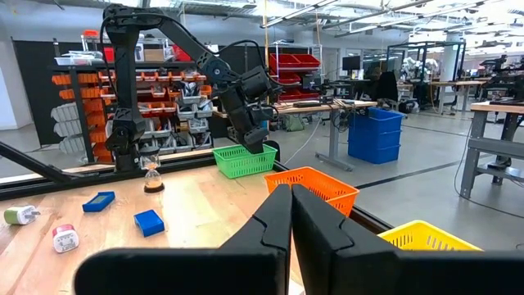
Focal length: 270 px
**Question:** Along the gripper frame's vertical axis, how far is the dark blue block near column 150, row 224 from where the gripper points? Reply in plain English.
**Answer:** The up/down offset of the dark blue block near column 150, row 224 from the tool axis, in the gripper's own frame, is 217 millimeters down.

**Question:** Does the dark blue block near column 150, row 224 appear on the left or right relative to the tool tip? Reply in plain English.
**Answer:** Compared with the jaws, the dark blue block near column 150, row 224 is off to the left.

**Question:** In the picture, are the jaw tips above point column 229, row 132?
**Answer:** No.

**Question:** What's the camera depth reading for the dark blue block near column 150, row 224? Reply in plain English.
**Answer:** The camera is separated from the dark blue block near column 150, row 224 by 449 millimeters.

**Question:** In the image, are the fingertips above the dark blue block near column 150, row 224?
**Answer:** Yes.

